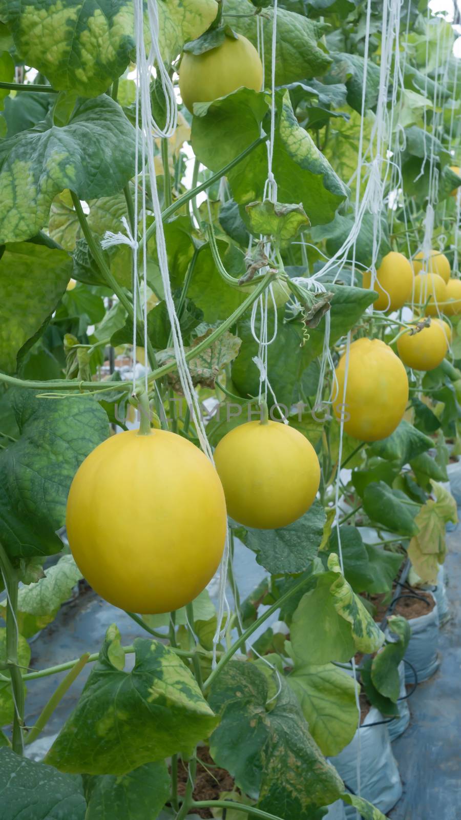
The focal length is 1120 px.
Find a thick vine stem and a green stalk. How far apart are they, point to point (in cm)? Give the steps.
Thick vine stem: at (203, 185), depth ≈ 99.8 cm
Green stalk: at (97, 655), depth ≈ 106.1 cm
Gap across the image ≈ 44.6 cm
Depth gap = 106.1 - 99.8 = 6.3 cm
Distance = √(gap across the image² + depth gap²) = √(44.6² + 6.3²) = 45.0 cm
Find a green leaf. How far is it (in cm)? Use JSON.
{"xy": [133, 713], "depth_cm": 90.4}
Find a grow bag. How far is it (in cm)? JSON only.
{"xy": [423, 646], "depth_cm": 237.6}
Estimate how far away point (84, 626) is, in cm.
265.3
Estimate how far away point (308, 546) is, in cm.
117.8
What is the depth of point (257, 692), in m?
1.289
